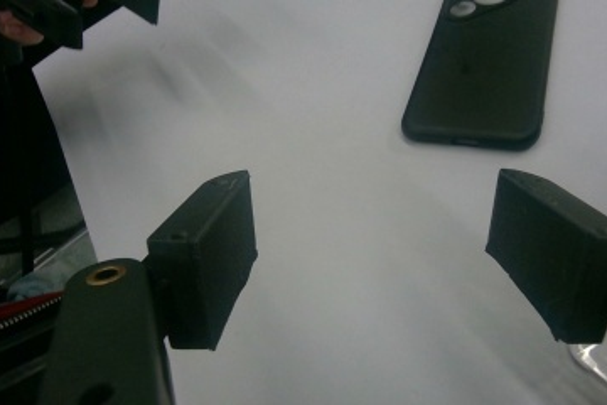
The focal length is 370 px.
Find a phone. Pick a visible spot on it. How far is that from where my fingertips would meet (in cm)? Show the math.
Where the fingertips would meet: pixel (375, 223), depth: about 11.2 cm
Phone: pixel (481, 76), depth: about 22.3 cm
Forward = object depth - fingertip depth = 22.3 - 11.2 = 11.1 cm
Right of the fingertips: about 7.3 cm
Down from the fingertips: about -8.3 cm
Distance = sqrt(forward^2 + right^2 + down^2) = sqrt(11.1^2 + 7.3^2 + (-8.3)^2) = 15.7 cm
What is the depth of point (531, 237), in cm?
9.0
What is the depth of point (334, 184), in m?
0.224
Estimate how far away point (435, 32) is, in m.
0.256
